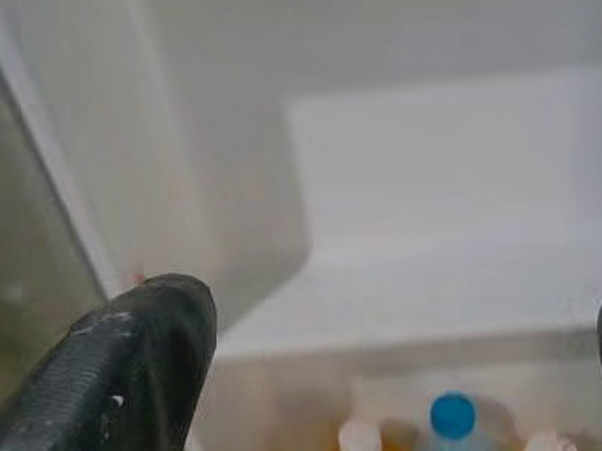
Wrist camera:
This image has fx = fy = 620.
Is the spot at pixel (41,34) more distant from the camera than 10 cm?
yes

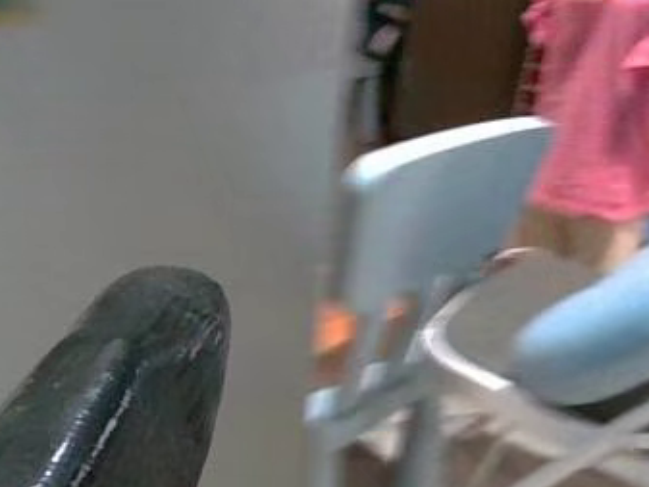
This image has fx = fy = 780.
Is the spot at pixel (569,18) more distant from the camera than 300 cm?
no

